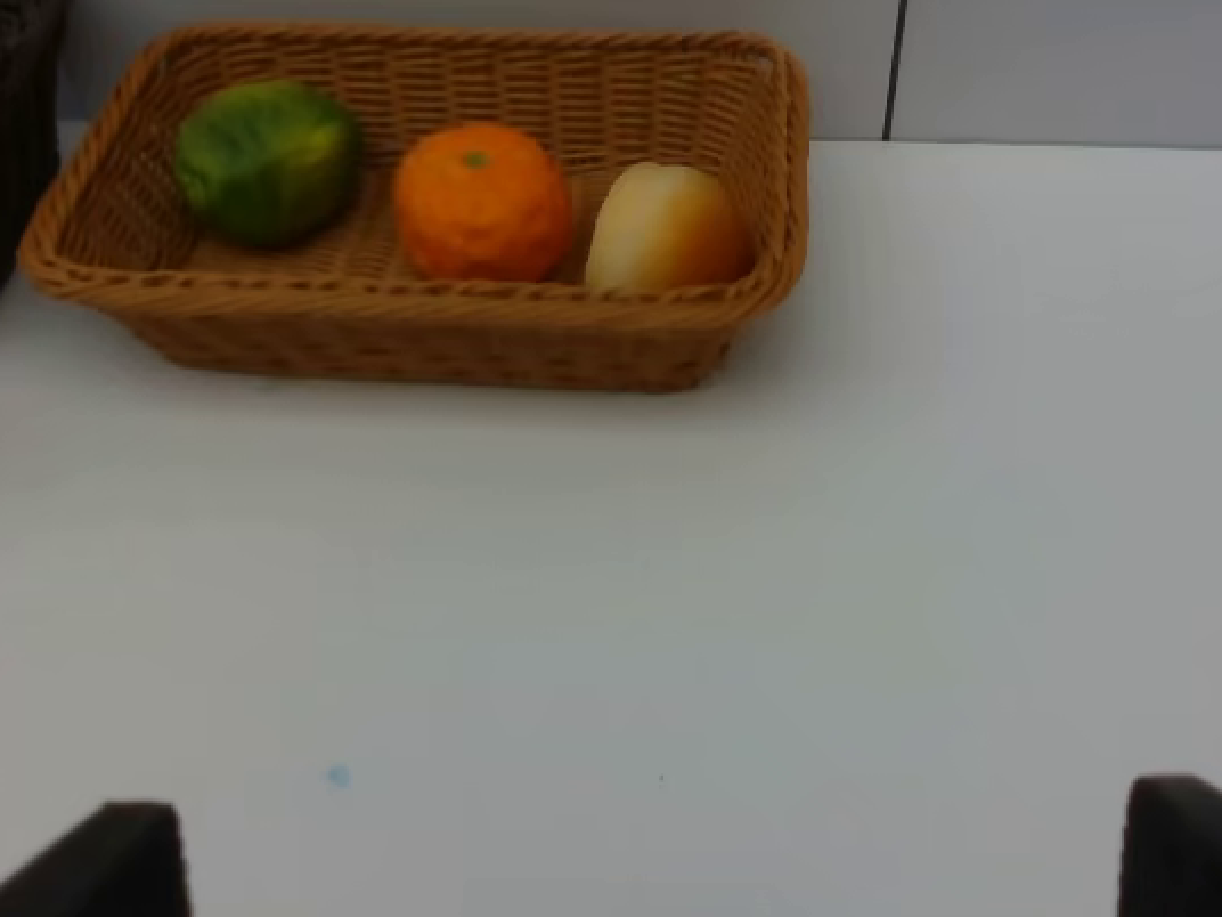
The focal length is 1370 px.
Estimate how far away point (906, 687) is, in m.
0.450
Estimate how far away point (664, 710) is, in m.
0.449
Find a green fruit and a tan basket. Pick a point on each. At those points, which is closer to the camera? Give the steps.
Green fruit: at (267, 158), depth: about 56.4 cm
Tan basket: at (338, 306), depth: about 49.3 cm
Compare the depths: 49.3 < 56.4
Closer to the camera: tan basket
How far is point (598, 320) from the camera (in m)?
0.484
